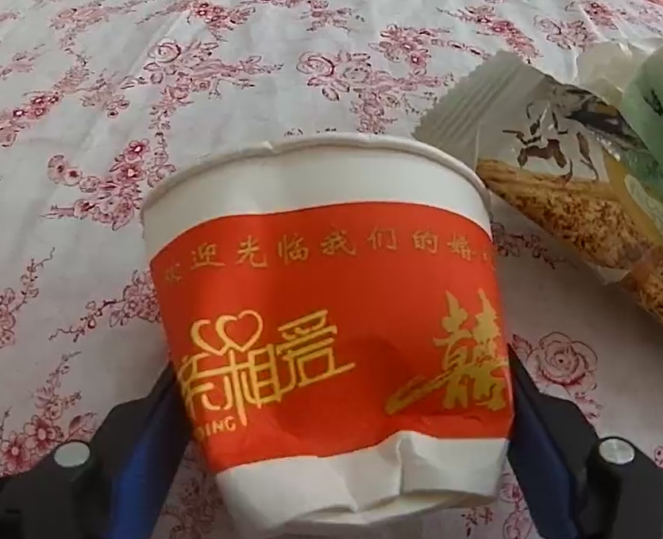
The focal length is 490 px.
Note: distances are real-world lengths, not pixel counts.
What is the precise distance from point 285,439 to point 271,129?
0.127 meters

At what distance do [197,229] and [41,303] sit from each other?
3.11 inches

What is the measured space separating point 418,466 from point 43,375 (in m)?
0.106

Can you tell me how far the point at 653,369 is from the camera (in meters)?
0.125

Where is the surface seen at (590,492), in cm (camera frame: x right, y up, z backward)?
(4.2, -3.8, -6.7)

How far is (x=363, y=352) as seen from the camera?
0.086 m

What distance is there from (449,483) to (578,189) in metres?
0.088

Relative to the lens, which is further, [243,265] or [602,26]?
[602,26]

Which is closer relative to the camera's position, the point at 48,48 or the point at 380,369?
the point at 380,369

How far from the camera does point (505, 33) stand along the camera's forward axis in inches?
9.15

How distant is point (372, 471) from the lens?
0.081 m

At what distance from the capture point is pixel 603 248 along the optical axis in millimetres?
123

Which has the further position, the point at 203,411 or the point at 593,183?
the point at 593,183

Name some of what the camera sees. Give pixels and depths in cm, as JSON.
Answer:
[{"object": "snack wrapper", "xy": [611, 228], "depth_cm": 12.0}, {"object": "crumpled paper cup", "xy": [325, 323], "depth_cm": 8.7}]

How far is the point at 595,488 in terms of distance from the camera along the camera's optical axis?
0.220ft

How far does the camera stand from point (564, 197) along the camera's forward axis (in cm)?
12.4

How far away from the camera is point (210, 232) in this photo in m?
0.092

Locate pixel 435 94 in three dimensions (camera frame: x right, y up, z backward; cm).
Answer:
(4.4, 7.5, -19.6)
